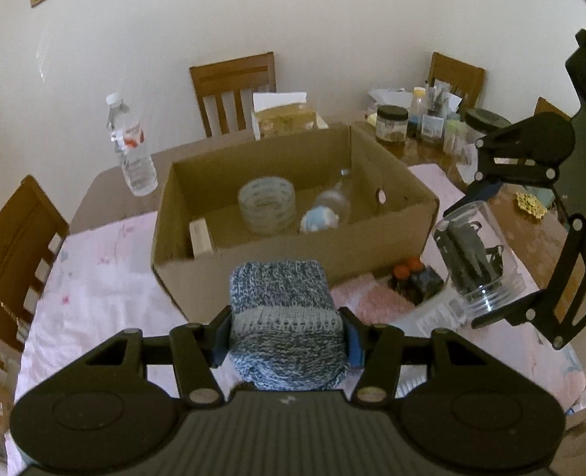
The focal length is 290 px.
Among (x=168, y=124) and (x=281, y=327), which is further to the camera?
(x=168, y=124)

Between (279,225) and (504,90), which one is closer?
(279,225)

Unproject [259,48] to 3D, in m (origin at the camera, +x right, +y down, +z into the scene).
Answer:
(-0.151, -0.875, 1.091)

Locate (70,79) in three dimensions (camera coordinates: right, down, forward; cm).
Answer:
(-106.7, -78.0, 88.6)

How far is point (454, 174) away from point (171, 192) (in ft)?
1.557

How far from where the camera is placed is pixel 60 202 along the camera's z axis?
4.213 feet

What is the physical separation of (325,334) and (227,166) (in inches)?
13.60

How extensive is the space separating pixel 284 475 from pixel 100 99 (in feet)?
5.024

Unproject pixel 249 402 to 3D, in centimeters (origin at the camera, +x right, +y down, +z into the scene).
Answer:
(-0.9, 3.6, 5.4)

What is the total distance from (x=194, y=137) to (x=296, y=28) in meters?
0.739

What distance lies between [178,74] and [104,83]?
378 mm

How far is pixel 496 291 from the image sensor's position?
0.490 ft

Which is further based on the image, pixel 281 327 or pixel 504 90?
pixel 504 90

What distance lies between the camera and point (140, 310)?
317mm

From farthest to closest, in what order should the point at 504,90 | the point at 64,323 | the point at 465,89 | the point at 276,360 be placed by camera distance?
the point at 465,89 > the point at 504,90 > the point at 64,323 > the point at 276,360

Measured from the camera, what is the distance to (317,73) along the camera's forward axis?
48.31 inches

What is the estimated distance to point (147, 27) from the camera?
0.878 meters

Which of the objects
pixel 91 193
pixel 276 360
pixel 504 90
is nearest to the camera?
pixel 276 360

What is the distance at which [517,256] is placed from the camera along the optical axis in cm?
32.9

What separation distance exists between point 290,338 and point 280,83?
1.370 metres

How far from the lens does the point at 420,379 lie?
0.600 feet

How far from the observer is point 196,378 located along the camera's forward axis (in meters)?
0.066

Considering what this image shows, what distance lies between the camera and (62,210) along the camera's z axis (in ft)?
4.330
